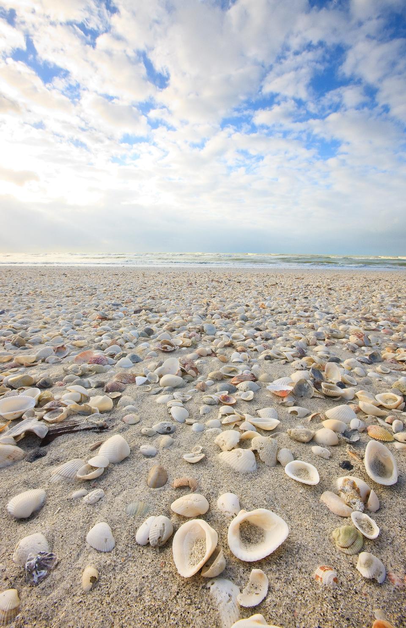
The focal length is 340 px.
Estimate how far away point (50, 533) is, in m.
0.307
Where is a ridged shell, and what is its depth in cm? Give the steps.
Position in the image: (26, 503)
Edges: (9, 512), (46, 493)
Apparent span = √((46 - 9)² + (512 - 493)²) = 42 px
Physical span ≈ 4.0 cm
Depth = focal length × physical span / apparent span = 340 × 4.0 / 42 = 32.4 cm
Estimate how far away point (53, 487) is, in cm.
35.9
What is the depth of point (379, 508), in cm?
32.8
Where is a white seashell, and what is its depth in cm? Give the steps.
Position in the image: (264, 532)
Edges: (228, 546), (285, 522)
Apparent span = √((285 - 228)² + (546 - 522)²) = 62 px
Physical span ≈ 5.3 cm
Depth = focal length × physical span / apparent span = 340 × 5.3 / 62 = 29.1 cm
